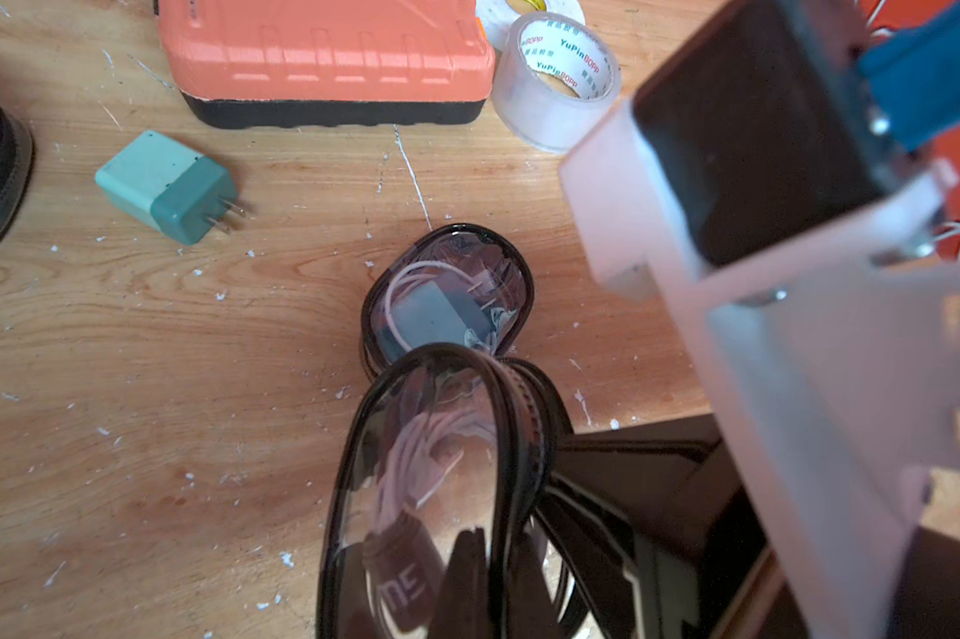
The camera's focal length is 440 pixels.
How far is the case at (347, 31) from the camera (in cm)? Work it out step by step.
Actual size ≈ 18.3 cm
Edge pixels: (158, 31), (482, 31)
Size in the image = 482 - 158 = 324 px
Distance = focal length · actual size / size in the image = 440 · 18.3 / 324 = 24.9 cm
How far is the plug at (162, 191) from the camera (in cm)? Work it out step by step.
Actual size ≈ 4.3 cm
Edge pixels: (145, 224), (188, 147)
Size in the image = √((188 - 145)² + (224 - 147)²) = 88 px
Distance = focal length · actual size / size in the image = 440 · 4.3 / 88 = 21.5 cm
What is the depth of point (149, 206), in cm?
21.6
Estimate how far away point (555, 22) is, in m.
0.344
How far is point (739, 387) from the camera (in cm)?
6.6
